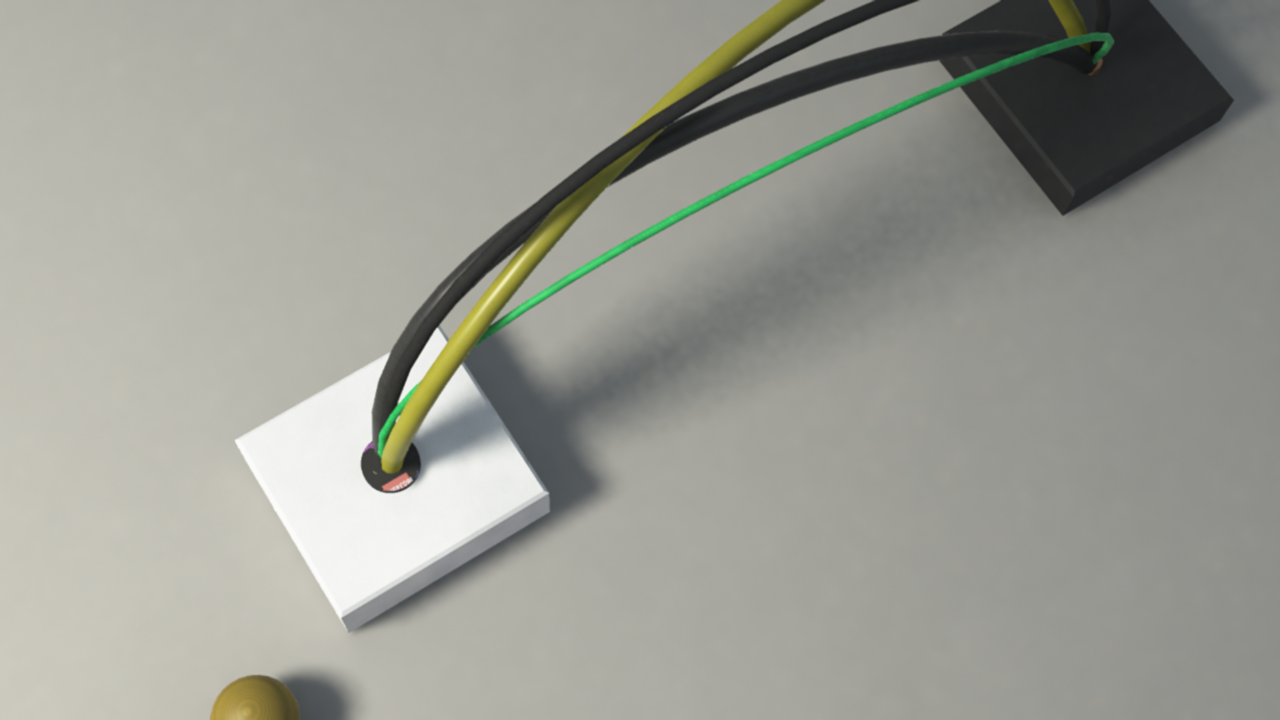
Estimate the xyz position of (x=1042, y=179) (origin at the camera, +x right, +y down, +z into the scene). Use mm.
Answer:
(225, -101, 1015)

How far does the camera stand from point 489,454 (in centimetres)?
91.7

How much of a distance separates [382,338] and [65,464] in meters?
0.177

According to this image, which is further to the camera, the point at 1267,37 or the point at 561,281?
the point at 1267,37

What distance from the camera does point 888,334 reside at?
989 millimetres

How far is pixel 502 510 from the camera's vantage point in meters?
0.907

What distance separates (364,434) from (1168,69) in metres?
0.494

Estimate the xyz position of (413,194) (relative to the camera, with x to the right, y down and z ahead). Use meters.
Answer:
(-0.126, -0.092, 1.010)

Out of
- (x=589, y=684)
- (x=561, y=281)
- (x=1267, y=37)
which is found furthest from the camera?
(x=1267, y=37)

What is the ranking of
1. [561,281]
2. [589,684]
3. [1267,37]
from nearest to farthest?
[561,281]
[589,684]
[1267,37]

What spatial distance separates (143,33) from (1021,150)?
50.5 centimetres

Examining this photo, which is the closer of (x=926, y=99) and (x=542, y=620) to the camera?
(x=926, y=99)

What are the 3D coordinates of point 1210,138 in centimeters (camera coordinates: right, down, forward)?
(32.8, -12.7, 104.1)

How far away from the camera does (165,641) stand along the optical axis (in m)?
0.914

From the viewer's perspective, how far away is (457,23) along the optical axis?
1.051 meters

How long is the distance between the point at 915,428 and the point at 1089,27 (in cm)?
25.8

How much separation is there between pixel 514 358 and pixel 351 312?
93 mm

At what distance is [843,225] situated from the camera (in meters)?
1.012

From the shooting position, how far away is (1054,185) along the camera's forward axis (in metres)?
1.007

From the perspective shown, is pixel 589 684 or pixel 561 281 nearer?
pixel 561 281

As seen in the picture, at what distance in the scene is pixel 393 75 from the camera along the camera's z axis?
3.403ft

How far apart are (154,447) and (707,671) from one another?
1.022 ft

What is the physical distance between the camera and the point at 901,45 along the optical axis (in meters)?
0.862
